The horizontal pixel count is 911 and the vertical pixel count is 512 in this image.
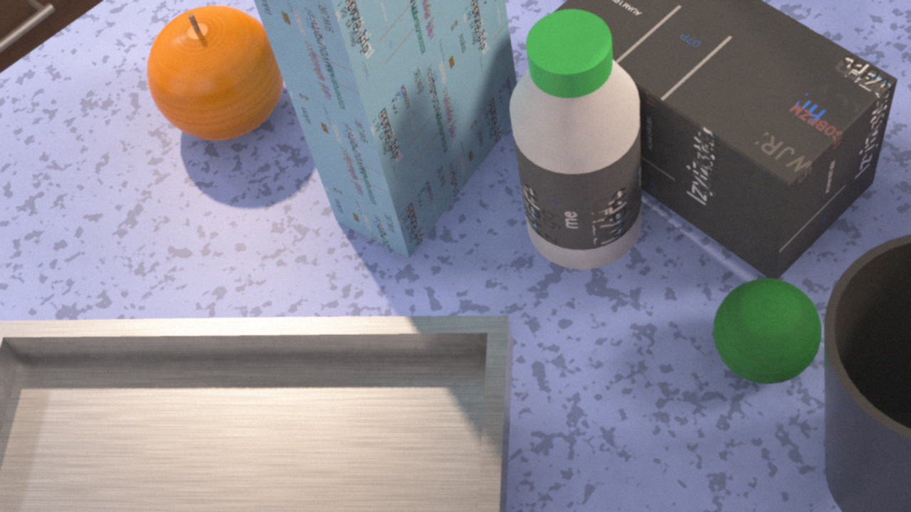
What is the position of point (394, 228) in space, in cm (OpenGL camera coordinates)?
(-2.5, 1.1, -53.8)

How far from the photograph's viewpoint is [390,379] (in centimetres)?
52.1

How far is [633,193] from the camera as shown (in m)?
0.51

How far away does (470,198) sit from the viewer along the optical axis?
566mm

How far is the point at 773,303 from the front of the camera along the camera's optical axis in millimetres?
475

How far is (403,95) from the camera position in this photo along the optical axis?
48.9cm

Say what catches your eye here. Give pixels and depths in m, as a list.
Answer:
- bottle [577,143]: 0.471 m
- box [748,120]: 0.484 m

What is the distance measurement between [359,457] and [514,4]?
0.788 feet

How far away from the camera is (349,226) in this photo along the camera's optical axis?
0.56 metres

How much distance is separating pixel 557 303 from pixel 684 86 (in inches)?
4.01

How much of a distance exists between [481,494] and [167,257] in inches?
7.42

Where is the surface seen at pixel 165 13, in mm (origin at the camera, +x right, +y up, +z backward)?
(-145, 121, -651)

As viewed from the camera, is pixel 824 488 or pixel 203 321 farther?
pixel 203 321

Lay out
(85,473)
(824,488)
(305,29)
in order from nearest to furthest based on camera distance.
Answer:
(305,29)
(824,488)
(85,473)

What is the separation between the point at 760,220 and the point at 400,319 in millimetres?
144

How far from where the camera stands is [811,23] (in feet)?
1.95

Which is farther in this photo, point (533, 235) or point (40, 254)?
point (40, 254)

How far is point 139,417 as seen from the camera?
0.53 metres
